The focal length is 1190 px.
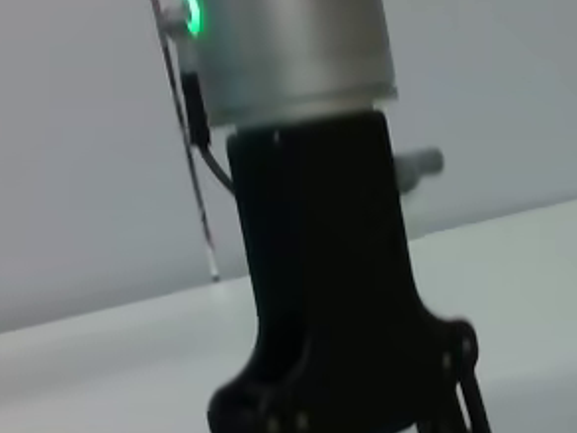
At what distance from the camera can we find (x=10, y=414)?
678mm

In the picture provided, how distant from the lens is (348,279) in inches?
13.05

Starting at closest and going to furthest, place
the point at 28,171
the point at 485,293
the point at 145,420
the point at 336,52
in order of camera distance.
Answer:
the point at 336,52
the point at 145,420
the point at 485,293
the point at 28,171

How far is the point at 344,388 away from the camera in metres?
0.333

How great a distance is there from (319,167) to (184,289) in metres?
0.548

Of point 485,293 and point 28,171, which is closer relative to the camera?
point 485,293

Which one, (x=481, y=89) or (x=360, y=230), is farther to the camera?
(x=481, y=89)

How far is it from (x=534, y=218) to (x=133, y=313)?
0.944 ft

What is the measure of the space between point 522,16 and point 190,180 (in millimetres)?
261

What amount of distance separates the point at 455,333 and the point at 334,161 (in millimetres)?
71

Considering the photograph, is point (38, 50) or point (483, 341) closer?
point (483, 341)

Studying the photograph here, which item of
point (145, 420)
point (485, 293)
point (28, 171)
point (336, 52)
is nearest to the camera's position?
point (336, 52)

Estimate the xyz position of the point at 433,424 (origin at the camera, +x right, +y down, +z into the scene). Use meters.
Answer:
(0.045, 0.065, 0.369)

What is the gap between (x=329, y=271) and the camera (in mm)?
328

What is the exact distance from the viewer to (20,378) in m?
0.727

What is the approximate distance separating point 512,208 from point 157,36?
0.284 meters

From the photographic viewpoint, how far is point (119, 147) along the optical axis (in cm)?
82.6

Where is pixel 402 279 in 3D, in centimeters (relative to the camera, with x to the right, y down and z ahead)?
(3.2, 1.8, 34.1)

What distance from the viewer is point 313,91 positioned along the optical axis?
1.049 feet

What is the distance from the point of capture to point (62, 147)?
0.821 m

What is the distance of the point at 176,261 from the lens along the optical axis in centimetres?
85.3

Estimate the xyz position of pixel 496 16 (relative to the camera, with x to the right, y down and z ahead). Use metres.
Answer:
(0.147, -0.142, 0.839)

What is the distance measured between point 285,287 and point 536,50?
56.6 centimetres
